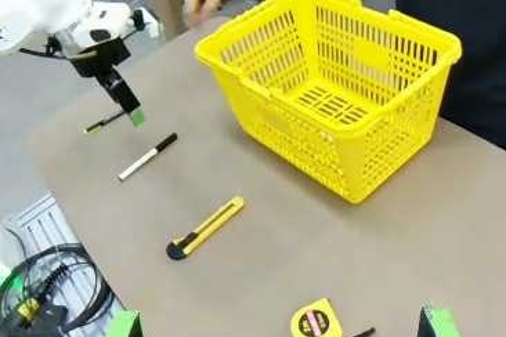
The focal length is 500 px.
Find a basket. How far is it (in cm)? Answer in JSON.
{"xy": [329, 79], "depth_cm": 93.6}
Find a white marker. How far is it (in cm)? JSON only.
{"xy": [170, 140], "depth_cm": 92.2}
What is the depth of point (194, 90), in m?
1.032
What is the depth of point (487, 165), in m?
0.746
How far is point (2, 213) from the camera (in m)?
2.237
